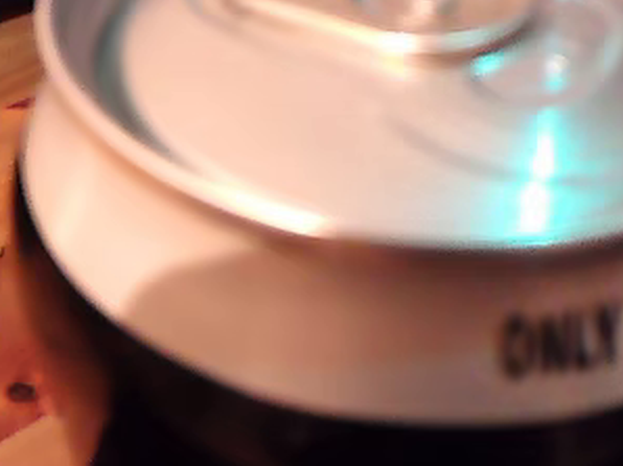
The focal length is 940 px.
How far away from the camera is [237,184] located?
4.9cm

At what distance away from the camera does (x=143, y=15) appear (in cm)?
6.2

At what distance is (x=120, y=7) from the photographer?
0.063m

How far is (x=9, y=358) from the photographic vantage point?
187mm

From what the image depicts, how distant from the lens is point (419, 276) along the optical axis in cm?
4.7

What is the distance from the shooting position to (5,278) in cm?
20.3

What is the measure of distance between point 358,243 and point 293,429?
0.41 inches

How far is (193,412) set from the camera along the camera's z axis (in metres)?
0.050

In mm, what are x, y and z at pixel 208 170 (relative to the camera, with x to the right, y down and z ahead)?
(-5, -3, 50)

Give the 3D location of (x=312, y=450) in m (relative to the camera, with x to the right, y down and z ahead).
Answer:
(0.000, 0.011, 0.050)

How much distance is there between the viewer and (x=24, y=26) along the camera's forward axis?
27.4 cm

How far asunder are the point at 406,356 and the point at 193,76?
0.069ft

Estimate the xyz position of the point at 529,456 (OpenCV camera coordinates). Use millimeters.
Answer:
(12, 12, 51)

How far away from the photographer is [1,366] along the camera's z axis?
0.186 meters
